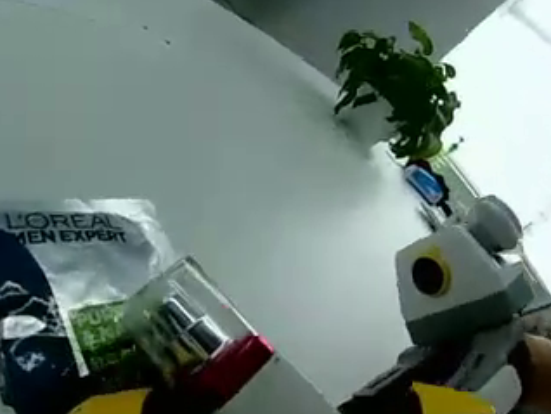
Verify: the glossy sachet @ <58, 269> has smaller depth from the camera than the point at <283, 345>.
Yes.

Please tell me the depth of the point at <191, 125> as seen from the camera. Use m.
Approx. 0.324 meters.

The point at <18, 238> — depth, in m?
Approx. 0.130 meters.

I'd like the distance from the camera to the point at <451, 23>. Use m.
Approx. 2.111 meters.

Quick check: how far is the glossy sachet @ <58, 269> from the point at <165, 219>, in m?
Approx. 0.086 meters.

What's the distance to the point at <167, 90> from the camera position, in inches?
Approx. 13.3 inches.

